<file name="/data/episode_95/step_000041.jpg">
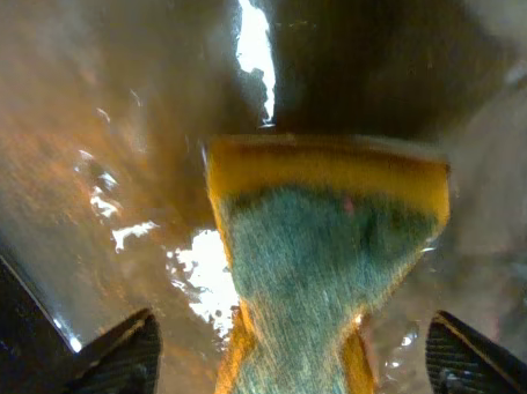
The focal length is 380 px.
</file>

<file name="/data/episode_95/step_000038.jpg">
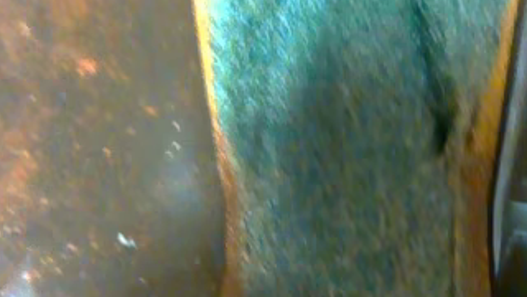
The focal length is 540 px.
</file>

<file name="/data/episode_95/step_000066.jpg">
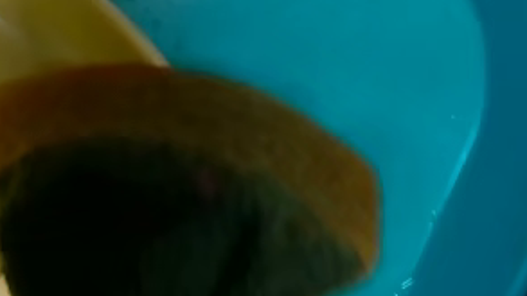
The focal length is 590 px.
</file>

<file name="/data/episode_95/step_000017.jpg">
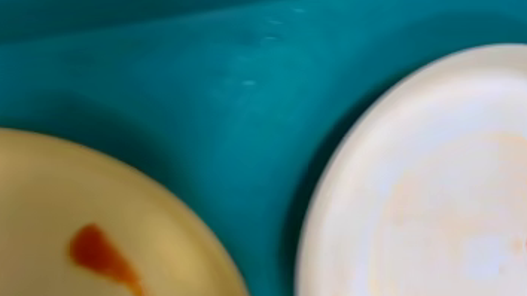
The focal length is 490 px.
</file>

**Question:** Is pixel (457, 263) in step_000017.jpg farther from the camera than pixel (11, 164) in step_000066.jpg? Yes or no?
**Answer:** Yes.

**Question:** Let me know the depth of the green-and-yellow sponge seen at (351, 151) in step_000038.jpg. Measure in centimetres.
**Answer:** About 7.7 cm.

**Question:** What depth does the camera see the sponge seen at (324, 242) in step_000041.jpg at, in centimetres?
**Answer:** About 7.9 cm.

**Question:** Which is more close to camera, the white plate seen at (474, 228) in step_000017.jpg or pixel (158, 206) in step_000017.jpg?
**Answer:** Pixel (158, 206) in step_000017.jpg.

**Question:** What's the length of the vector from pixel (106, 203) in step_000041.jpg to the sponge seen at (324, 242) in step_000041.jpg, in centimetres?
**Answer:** About 6.6 cm.

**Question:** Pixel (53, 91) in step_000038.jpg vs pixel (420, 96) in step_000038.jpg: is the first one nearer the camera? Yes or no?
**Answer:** No.

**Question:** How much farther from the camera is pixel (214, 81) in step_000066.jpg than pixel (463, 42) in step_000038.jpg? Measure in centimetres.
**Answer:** 3.5 cm.

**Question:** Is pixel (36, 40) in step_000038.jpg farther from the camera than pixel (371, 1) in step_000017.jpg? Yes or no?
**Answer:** No.

